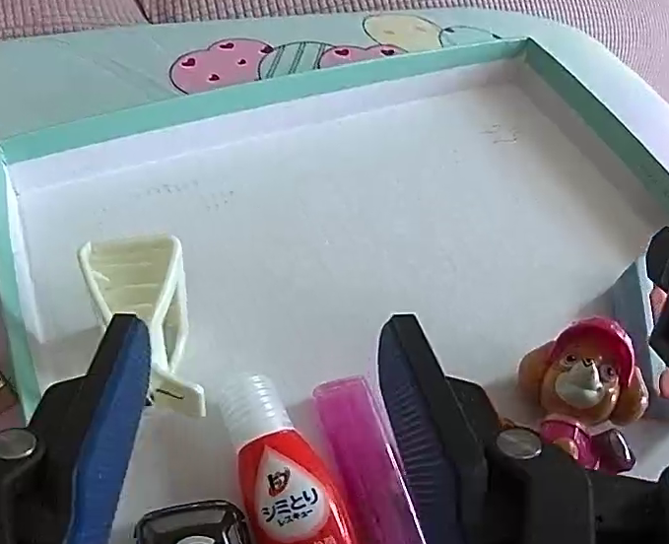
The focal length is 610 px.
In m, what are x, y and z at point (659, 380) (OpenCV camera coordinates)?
(0.127, 0.046, 0.210)

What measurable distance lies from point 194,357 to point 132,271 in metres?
0.05

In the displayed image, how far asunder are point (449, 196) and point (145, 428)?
166 mm

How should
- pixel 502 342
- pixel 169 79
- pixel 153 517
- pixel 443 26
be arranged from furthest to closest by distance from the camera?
pixel 443 26 → pixel 169 79 → pixel 502 342 → pixel 153 517

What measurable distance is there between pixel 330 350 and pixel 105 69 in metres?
0.20

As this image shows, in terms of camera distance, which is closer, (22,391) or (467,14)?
(22,391)

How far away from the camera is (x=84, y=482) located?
0.07m

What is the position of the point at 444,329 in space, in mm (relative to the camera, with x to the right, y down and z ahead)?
(43, 23, 232)

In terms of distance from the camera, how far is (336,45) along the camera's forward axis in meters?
0.34

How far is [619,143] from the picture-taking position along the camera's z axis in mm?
292

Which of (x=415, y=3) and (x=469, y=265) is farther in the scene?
(x=415, y=3)

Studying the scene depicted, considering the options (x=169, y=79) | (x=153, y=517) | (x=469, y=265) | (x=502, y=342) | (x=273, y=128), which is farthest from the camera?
(x=169, y=79)

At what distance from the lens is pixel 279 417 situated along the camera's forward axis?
0.18 m

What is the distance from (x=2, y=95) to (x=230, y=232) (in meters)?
0.15

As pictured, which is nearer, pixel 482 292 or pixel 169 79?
pixel 482 292

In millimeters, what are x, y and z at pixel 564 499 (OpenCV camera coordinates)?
(30, 30, 71)

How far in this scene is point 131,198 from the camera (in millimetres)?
242

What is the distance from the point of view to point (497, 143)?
0.30m

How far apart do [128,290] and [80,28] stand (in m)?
0.28

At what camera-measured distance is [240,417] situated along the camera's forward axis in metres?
0.18

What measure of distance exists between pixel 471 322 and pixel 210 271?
0.10 meters

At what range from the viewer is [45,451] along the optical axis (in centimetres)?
7.7

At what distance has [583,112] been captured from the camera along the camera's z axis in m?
0.31
